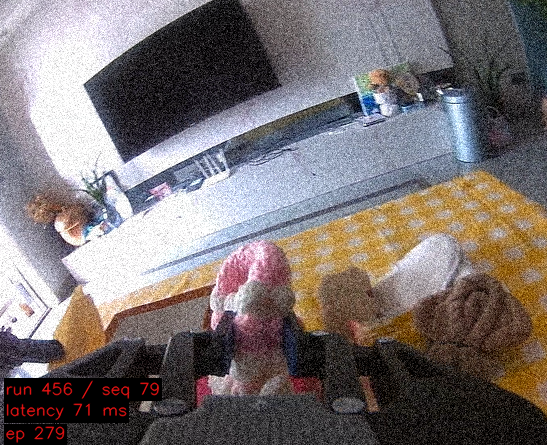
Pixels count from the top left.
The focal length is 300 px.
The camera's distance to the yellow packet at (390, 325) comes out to 30.2 centimeters.
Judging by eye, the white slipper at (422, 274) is 35.3 centimeters from the camera.
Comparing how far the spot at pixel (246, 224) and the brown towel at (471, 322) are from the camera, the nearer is the brown towel at (471, 322).
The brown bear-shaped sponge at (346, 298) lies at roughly 37.5 centimeters from the camera.
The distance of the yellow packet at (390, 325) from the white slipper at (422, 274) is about 9.3 centimeters.
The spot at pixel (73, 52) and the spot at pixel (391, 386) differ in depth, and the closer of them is the spot at pixel (391, 386).
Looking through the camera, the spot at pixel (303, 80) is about 171.9 centimeters away.
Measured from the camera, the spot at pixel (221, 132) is 190.2 centimeters away.
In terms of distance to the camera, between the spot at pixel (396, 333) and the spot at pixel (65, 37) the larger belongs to the spot at pixel (65, 37).
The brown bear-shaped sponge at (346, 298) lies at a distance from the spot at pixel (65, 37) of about 251.5 centimeters.
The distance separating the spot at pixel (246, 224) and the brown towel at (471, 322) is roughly 166.2 centimeters.
